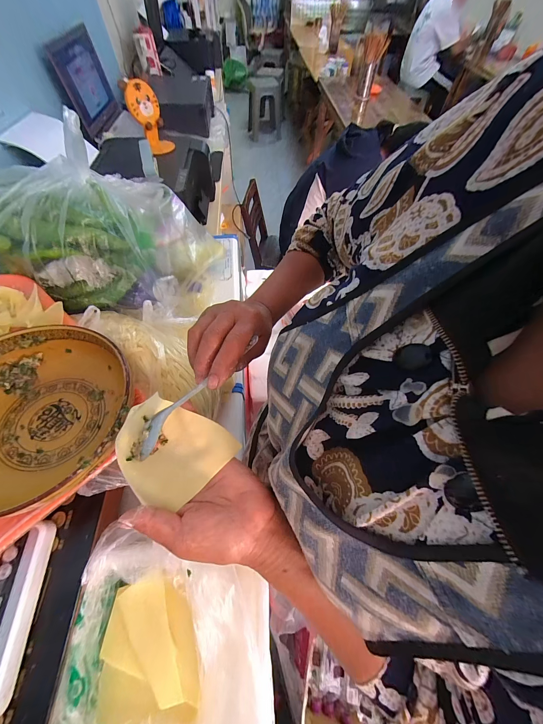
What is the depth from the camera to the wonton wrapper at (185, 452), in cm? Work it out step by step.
Edge pixels: (141, 503), (220, 425)
True size parallel to the image plane ≈ 10.9 cm
Size in the image = √((220 - 141)² + (503 - 425)²) = 111 px
Focal length ≈ 250 px
Depth = focal length × true size / size in the image = 250 × 10.9 / 111 = 24.5 cm
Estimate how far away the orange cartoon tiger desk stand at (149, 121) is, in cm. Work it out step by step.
Edge pixels: (132, 78), (161, 155)
True size parallel to the image plane ≈ 24.0 cm
Size in the image = √((161 - 132)² + (155 - 78)²) = 82 px
Depth = focal length × true size / size in the image = 250 × 24.0 / 82 = 73.2 cm
